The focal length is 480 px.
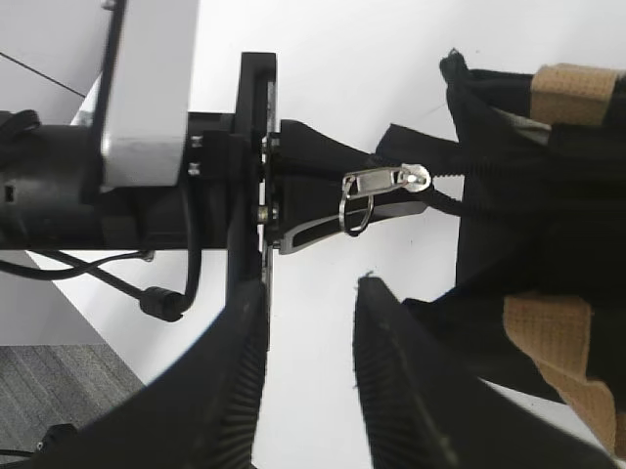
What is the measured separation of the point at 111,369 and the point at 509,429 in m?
1.74

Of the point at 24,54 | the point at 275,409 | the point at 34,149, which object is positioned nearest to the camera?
the point at 34,149

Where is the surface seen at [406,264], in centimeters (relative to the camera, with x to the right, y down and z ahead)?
(7.1, 3.7, 37.3)

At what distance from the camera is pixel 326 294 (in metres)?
0.40

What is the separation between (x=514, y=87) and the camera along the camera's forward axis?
7.16 inches

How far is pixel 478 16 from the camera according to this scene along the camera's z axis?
1.256 ft

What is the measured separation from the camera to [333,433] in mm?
376

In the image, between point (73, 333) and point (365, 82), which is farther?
point (73, 333)

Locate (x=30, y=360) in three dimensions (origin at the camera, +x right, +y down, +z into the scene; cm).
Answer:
(-105.3, 53.2, 179.3)

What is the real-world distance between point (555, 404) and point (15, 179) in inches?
12.80

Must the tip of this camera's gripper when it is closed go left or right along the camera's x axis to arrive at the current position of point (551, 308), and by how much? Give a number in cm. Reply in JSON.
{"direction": "right", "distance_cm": 7.6}

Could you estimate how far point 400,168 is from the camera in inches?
6.69

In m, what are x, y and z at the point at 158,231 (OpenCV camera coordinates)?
(-0.067, 0.006, 0.208)

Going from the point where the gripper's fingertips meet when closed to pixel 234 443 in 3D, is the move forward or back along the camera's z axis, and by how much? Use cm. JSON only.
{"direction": "back", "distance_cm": 4.4}

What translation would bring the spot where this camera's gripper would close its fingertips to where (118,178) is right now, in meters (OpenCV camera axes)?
(-0.064, -0.038, 0.039)

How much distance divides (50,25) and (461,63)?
816 millimetres

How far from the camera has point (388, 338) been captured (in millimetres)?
89

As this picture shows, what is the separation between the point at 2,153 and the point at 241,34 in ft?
1.16

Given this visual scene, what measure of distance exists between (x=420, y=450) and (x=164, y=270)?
46.1 cm

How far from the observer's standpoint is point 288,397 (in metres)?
0.40

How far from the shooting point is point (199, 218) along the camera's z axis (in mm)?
206

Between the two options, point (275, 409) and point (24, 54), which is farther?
point (24, 54)

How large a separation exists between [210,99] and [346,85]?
15.9cm

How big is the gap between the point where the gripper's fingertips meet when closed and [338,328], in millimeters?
277

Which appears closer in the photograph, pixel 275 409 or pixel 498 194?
pixel 498 194

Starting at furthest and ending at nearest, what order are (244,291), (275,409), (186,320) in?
1. (186,320)
2. (275,409)
3. (244,291)

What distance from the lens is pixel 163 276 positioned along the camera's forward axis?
1.608 feet
